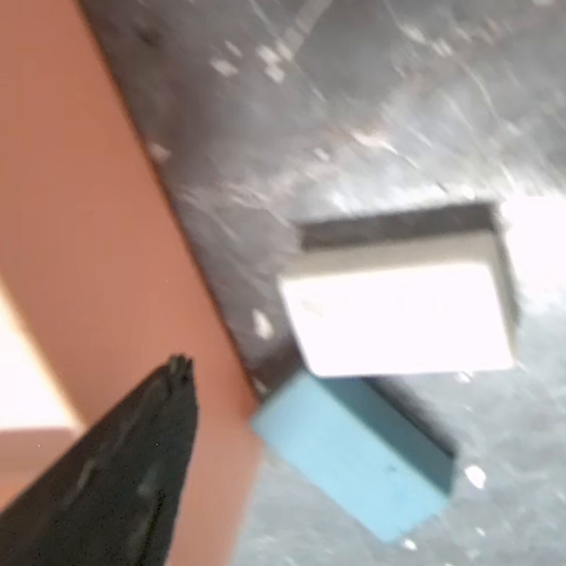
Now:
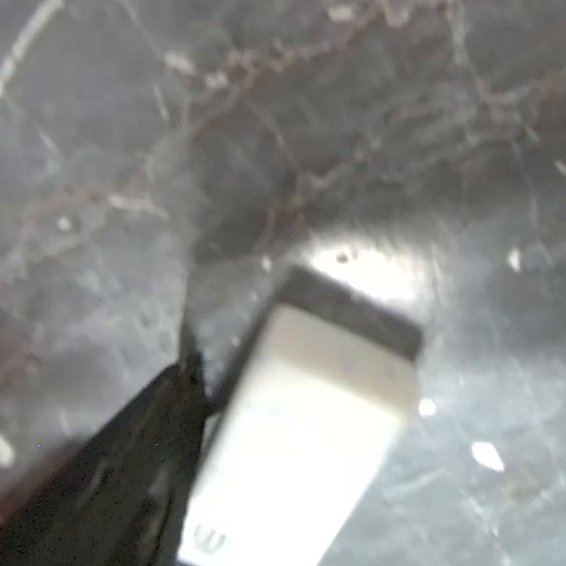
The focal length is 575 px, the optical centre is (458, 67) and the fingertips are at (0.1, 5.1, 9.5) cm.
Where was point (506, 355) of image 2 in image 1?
out of view
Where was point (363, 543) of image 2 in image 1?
[529, 433]
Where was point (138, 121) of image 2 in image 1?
[383, 79]
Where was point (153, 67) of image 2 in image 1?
[396, 38]
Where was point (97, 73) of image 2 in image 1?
[356, 42]
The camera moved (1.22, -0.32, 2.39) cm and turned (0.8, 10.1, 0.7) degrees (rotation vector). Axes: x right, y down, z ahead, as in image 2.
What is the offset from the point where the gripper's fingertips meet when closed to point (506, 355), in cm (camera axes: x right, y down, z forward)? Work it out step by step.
In image 1: out of view, so can't triangulate
Depth by eye ≈ 9.5 cm
Right of the camera ≈ 0.8 cm
Down from the camera ≈ 4.4 cm
Offset = (right, down, depth) − fingertips = (0.8, 4.4, 9.5) − (0.1, 5.1, 9.5) = (0.7, -0.7, 0.0) cm
Between the fingers? yes
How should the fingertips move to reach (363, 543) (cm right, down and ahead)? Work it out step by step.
In image 1: (529, 433)
Lens distortion: small
With the camera's turn undone = (529, 433) rotated by (-0.8, -10.1, -0.7) degrees = (432, 442)
Disparity in y = 442 − 543 = -101 px
Pixels from centre = 442 − 67 = 375 px
Depth = (focal length × move down − pixels from centre × move ahead) ÷ disparity = (575 × (-0.32) − 375 × 2.39) ÷ (-101) = (-184 − 896.25) ÷ (-101) = -1080.25 ÷ (-101) = 10.7 cm
Right of the camera ≈ -1.7 cm
Down from the camera ≈ 8.3 cm
Offset = (right, down, depth) − fingertips = (-1.7, 8.3, 10.7) − (0.1, 5.1, 9.5) = (-1.8, 3.2, 1.2) cm
Between the fingers? no
